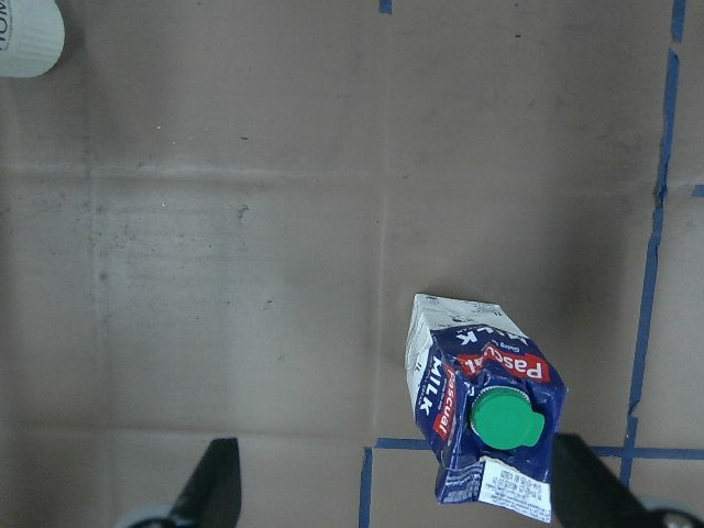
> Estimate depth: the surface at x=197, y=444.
Relative to the camera, the surface at x=197, y=444 sits at a depth of 47.6 cm.
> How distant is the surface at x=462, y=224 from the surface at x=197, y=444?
The surface at x=197, y=444 and the surface at x=462, y=224 are 31.6 cm apart.
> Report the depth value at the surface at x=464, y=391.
The image puts the surface at x=464, y=391 at a depth of 26.5 cm.
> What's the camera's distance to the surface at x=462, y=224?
Along the camera's viewing axis, the surface at x=462, y=224 is 43.7 cm out.
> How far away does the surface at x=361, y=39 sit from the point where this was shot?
From the viewpoint of this photo, the surface at x=361, y=39 is 41.6 cm away.
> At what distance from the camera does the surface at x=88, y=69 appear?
In this image, the depth of the surface at x=88, y=69 is roughly 42.5 cm.
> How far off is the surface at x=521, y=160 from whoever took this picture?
The distance from the camera to the surface at x=521, y=160 is 42.7 cm.
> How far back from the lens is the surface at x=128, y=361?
The estimated depth of the surface at x=128, y=361 from the camera is 46.5 cm.
